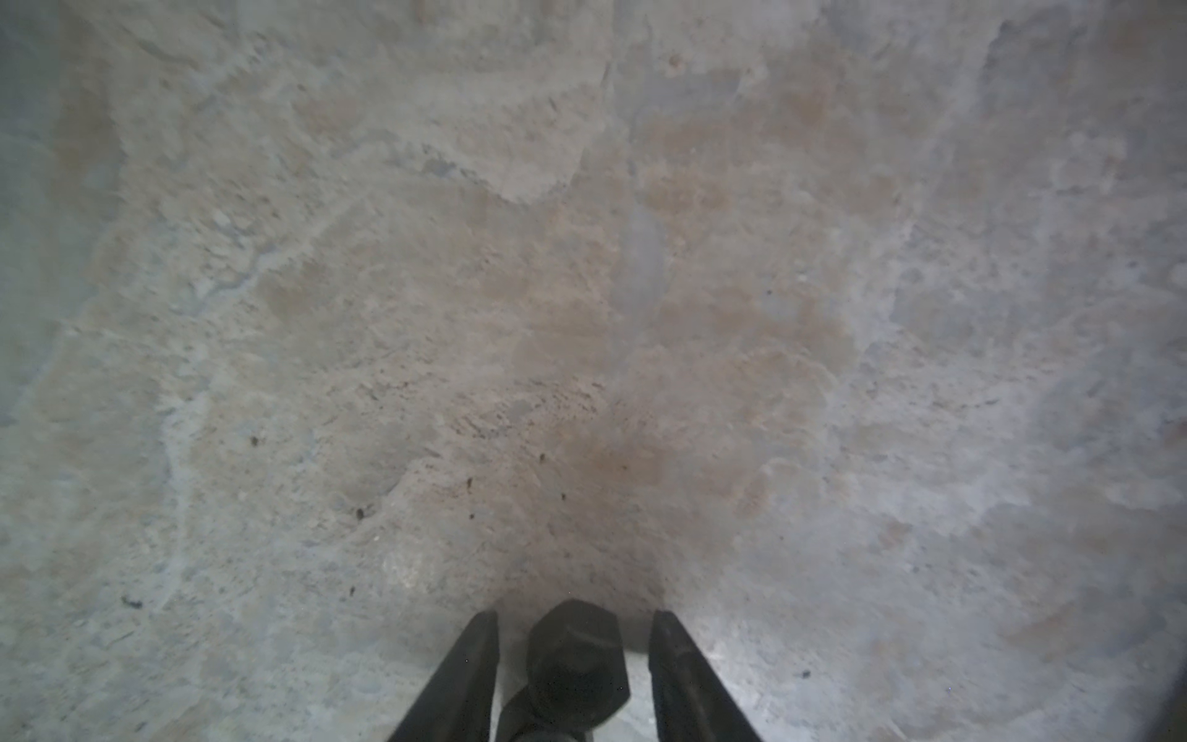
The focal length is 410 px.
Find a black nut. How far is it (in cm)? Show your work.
Position in the image: (578, 689)
Edge pixels: (528, 673), (624, 659)
Size in the image = sqrt((624 - 528)^2 + (673 - 659)^2) = 97 px
Actual size: about 2.0 cm
Distance from the camera = focal length * actual size / size in the image = 410 * 2.0 / 97 = 8.5 cm
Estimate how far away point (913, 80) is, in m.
0.080
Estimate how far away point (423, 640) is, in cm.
9.6
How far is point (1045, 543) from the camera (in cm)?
9.3
